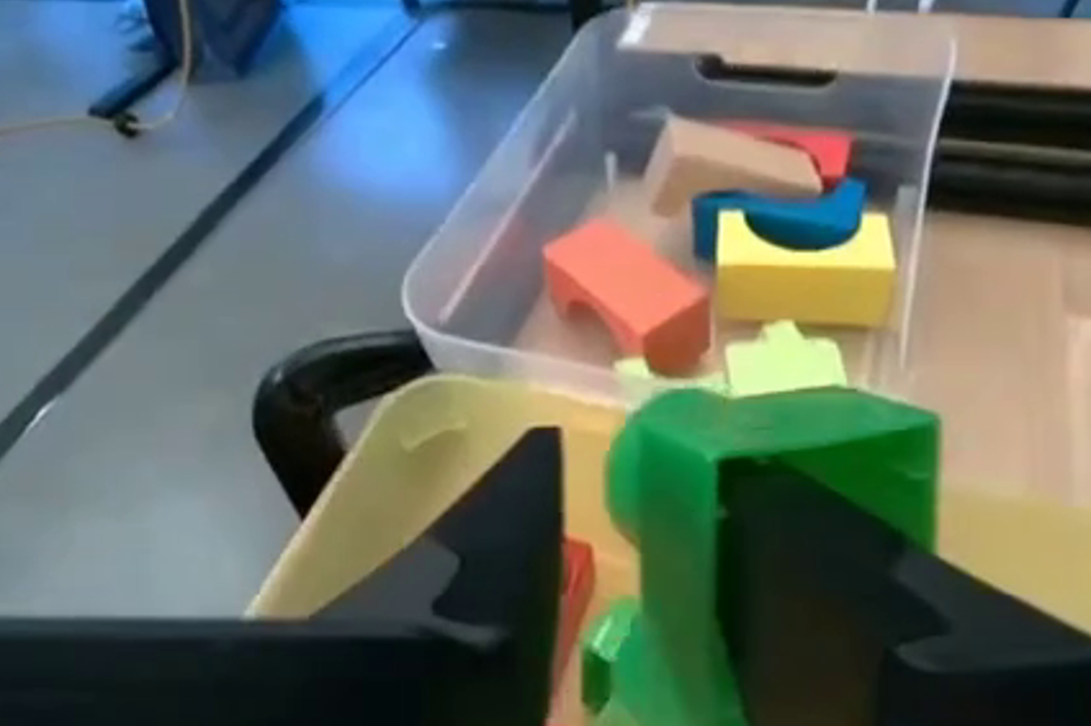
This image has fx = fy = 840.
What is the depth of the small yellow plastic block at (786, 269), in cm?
27.8
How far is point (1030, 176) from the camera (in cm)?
32.6
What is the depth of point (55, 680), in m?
0.04
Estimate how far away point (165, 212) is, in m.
1.99
